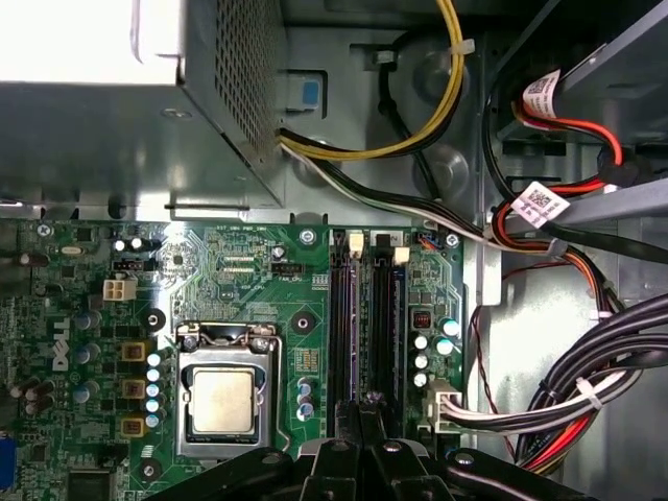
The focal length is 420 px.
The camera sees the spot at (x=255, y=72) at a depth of 0.131 m.
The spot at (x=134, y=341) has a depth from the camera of 0.203 m.
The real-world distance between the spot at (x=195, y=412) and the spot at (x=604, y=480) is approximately 0.224 m.
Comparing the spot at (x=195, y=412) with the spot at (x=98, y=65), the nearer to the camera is the spot at (x=98, y=65).
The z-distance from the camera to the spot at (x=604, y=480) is 0.227 m.
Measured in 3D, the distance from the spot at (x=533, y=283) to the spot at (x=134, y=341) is 0.211 m.
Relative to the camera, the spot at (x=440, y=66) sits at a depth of 0.221 m.
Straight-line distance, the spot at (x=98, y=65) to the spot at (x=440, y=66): 0.195 m.
